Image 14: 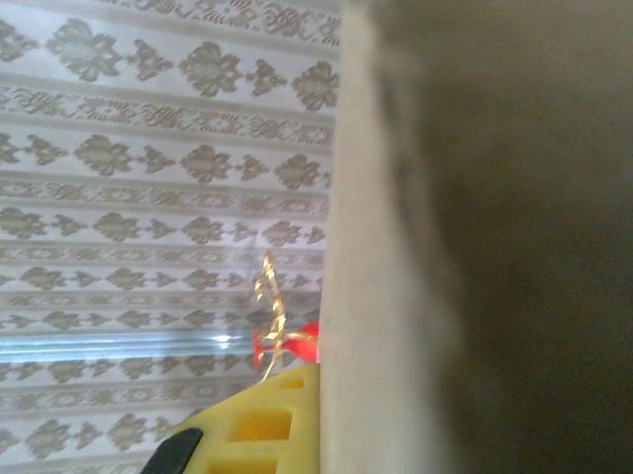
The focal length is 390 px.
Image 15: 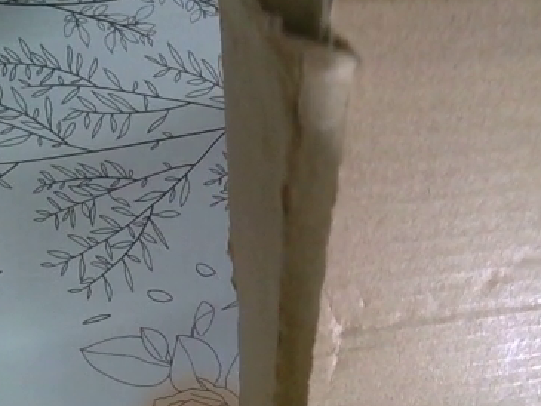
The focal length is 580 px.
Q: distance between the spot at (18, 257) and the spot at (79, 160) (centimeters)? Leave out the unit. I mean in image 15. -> 3.2
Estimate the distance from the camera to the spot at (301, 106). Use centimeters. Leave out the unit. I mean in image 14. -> 51.8
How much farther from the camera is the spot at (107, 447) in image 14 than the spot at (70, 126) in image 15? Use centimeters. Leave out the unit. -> 56.7
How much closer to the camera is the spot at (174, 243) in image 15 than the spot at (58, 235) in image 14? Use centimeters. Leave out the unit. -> 44.5
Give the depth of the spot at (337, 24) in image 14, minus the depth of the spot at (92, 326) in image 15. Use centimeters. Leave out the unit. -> 28.6
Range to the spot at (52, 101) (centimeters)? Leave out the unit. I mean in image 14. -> 45.9
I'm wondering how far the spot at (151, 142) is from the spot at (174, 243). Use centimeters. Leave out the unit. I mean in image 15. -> 3.1
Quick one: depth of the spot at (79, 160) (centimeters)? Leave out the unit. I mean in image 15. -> 16.7
